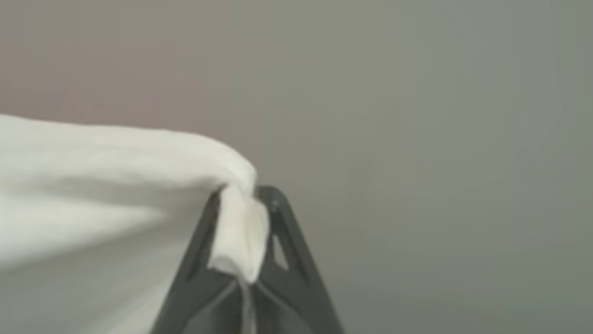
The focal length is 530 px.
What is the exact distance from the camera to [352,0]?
0.988 ft

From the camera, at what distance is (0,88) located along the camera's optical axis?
0.339m

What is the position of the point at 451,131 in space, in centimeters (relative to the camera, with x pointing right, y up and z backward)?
(9.8, 2.3, -35.0)

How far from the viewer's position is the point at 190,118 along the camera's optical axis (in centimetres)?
34.9

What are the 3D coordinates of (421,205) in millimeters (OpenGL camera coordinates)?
(87, -27, -385)

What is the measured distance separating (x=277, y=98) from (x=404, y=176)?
0.341 feet

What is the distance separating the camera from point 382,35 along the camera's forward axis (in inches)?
12.33

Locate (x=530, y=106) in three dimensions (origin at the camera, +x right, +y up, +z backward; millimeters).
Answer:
(140, 37, -337)

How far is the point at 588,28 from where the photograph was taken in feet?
1.009

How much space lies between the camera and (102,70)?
330 millimetres

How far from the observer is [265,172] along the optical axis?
1.223 feet

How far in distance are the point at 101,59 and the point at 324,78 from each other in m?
0.144

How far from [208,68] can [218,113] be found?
33 millimetres

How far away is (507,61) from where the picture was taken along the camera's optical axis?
0.320m

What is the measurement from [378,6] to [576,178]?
0.587ft

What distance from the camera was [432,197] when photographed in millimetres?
380

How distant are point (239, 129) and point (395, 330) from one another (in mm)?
229

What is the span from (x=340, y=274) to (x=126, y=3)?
0.259 meters
